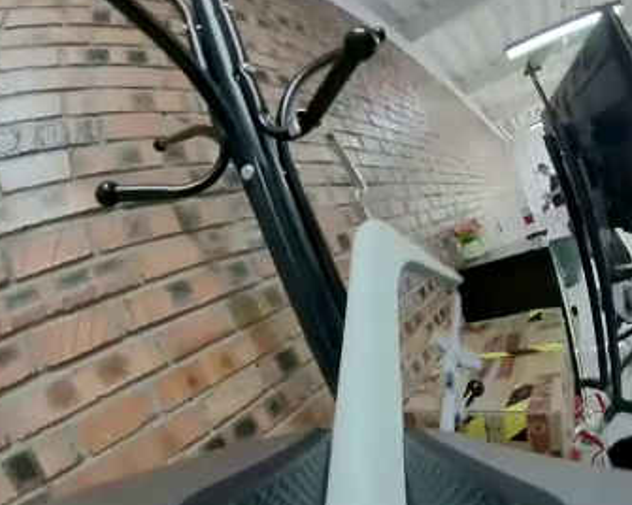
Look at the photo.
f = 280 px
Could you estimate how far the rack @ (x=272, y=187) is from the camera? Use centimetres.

Somewhere near 24 cm.

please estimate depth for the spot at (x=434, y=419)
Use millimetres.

592 mm or so.

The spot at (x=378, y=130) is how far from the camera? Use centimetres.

Its depth is about 106 cm.

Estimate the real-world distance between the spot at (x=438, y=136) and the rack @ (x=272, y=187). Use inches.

About 68 in, straight-line.

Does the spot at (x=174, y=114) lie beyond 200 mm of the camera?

Yep.

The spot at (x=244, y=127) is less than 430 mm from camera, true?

Yep.

